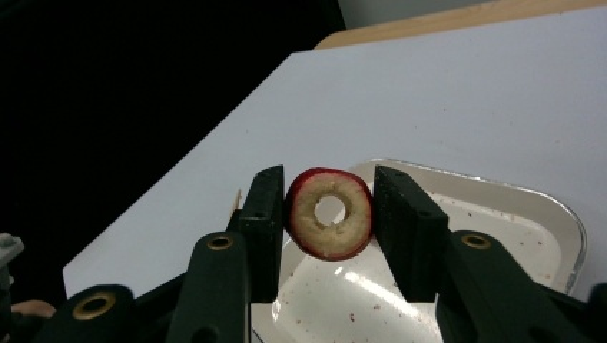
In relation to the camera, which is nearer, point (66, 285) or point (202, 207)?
point (202, 207)

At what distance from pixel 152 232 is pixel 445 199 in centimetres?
33.8

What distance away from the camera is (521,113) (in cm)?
22.4

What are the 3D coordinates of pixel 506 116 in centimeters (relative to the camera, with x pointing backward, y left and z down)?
(-22.9, -15.1, -4.1)

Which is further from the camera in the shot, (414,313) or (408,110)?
(408,110)

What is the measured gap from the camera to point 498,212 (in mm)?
180

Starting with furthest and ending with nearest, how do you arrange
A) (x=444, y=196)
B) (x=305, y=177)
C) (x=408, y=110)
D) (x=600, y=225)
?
1. (x=408, y=110)
2. (x=444, y=196)
3. (x=600, y=225)
4. (x=305, y=177)

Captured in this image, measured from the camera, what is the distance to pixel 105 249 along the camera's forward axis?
1.371 ft

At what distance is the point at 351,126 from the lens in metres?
0.324

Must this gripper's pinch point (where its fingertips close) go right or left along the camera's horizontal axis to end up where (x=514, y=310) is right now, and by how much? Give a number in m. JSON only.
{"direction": "right", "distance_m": 0.025}

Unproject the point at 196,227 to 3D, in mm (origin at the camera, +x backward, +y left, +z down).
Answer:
(-339, 116, 62)

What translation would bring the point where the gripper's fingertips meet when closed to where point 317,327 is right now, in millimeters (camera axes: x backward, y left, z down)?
(-75, 0, 88)

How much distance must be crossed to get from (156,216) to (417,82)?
1.171 ft

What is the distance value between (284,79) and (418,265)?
48.4cm

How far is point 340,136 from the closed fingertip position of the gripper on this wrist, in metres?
0.215

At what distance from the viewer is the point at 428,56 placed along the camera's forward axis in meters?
0.340

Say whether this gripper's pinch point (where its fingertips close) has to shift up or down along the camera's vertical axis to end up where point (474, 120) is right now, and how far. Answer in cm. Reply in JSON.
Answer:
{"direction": "up", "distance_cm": 4.6}

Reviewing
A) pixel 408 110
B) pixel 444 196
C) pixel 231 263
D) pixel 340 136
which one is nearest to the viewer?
pixel 231 263

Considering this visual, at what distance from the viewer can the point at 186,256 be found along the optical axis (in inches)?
12.28

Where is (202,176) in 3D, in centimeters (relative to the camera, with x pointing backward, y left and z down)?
(-42.4, 13.7, 0.7)

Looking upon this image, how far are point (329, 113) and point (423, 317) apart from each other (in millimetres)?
250

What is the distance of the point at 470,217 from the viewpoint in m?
0.186

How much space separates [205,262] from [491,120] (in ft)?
0.795

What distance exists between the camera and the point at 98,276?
1.232 ft

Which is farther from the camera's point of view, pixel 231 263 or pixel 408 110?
pixel 408 110

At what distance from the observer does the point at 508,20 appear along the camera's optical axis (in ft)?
1.083

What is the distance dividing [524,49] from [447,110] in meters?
0.089
